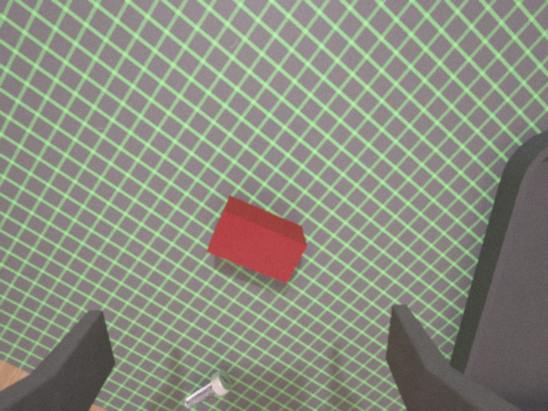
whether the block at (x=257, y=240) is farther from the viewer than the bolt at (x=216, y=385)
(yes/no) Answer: no
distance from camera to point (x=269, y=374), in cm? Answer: 24.0
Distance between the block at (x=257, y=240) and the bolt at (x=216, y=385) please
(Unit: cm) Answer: 12.0
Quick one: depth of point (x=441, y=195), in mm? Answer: 197
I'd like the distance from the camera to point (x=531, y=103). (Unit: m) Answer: 0.181
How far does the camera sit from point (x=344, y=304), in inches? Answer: 8.7
